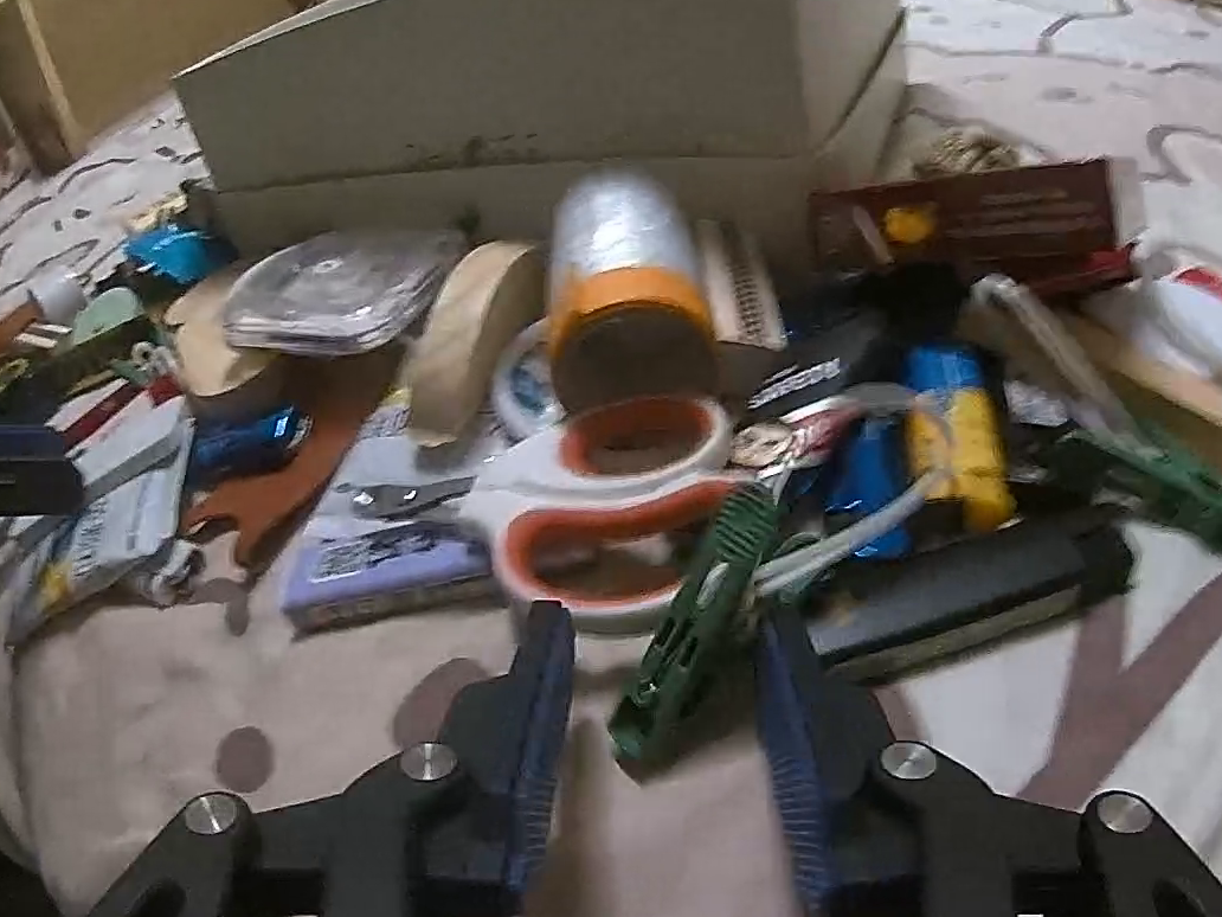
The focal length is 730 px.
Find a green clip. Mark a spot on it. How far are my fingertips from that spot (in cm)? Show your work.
Where the fingertips would meet: pixel (673, 639), depth: about 12.9 cm
Green clip: pixel (694, 617), depth: about 12.2 cm
Forward = object depth - fingertip depth = 12.2 - 12.9 = -0.7 cm
Right of the fingertips: about 0.3 cm
Down from the fingertips: about -0.6 cm
Distance = sqrt(forward^2 + right^2 + down^2) = sqrt((-0.7)^2 + 0.3^2 + (-0.6)^2) = 1.0 cm
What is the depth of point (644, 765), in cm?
12.2
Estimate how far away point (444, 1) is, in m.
0.201
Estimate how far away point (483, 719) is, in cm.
9.0
